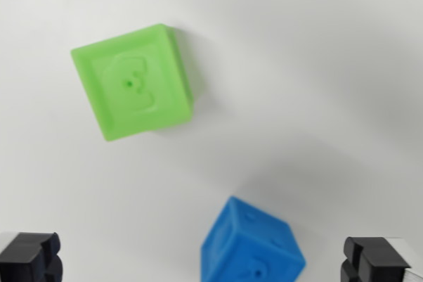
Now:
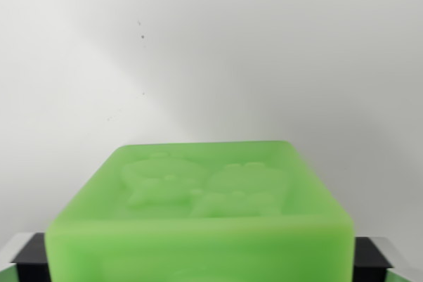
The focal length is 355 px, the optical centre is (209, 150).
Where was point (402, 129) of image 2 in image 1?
[217, 8]
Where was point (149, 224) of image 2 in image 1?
[105, 46]
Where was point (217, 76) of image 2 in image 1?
[131, 5]
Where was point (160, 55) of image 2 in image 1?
[105, 2]
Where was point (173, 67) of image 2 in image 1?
[111, 6]
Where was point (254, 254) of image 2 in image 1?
[140, 48]
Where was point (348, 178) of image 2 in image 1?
[203, 38]
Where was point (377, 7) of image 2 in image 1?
out of view
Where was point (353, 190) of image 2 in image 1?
[207, 43]
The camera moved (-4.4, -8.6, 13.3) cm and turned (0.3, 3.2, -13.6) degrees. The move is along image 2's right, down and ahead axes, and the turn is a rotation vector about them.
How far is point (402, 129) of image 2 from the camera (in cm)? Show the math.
In image 1: (217, 8)
Lens distortion: small
With the camera's turn undone = (217, 8) rotated by (-0.3, -3.2, 13.6) degrees = (230, 14)
Disparity in x = 230 − 402 = -172 px
Pixels from centre = 230 − 209 = 21 px
Depth = (focal length × move right − pixels from centre × move ahead) ÷ disparity = (355 × (-4.4) − 21 × 13.3) ÷ (-172) = (-1562 − 279.3) ÷ (-172) = -1841.3 ÷ (-172) = 10.7 cm
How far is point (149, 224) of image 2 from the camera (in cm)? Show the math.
In image 1: (105, 46)
Lens distortion: small
With the camera's turn undone = (105, 46) rotated by (-0.3, -3.2, 13.6) degrees = (111, 22)
Disparity in y = 22 − 224 = -202 px
Pixels from centre = 22 − 150 = -128 px
Depth = (focal length × move down − pixels from centre × move ahead) ÷ disparity = (355 × (-8.6) − (-128) × 13.3) ÷ (-202) = (-3053 − (-1702.4)) ÷ (-202) = -1350.6 ÷ (-202) = 6.7 cm
